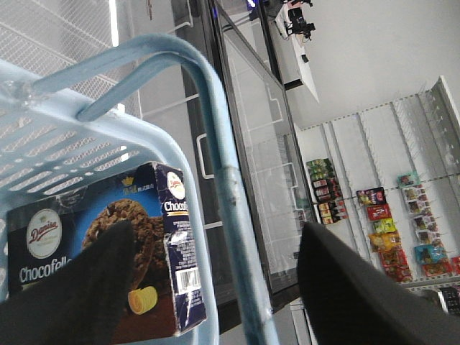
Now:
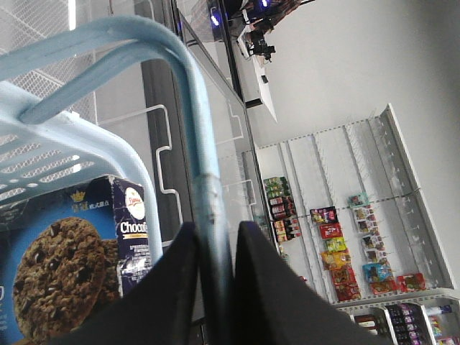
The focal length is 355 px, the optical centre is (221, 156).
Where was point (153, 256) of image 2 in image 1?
[195, 232]
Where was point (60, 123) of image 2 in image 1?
[109, 119]
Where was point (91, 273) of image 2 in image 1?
[142, 246]
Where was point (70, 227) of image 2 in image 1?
[123, 207]
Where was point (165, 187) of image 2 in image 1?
[207, 173]
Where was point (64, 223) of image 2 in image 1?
[117, 204]
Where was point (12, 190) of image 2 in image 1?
[72, 178]
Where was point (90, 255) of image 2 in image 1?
[141, 230]
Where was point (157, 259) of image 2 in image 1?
[198, 235]
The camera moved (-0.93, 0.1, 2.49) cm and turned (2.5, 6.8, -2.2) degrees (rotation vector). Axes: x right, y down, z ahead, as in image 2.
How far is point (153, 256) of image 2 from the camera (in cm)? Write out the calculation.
Match in image 1: (195, 232)
Lens distortion: small
With the camera's turn undone = (195, 232) rotated by (-2.5, -6.8, 2.2) degrees = (148, 248)
Shift in y = 248 − 256 = -8 px, too small to triangulate
Depth by eye ≈ 25.3 cm
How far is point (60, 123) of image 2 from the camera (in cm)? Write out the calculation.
Match in image 1: (109, 119)
Lens distortion: small
With the camera's turn undone = (109, 119) rotated by (-2.5, -6.8, 2.2) degrees = (62, 128)
Shift in y = 128 − 123 = 5 px, too small to triangulate
Depth by eye ≈ 20.6 cm
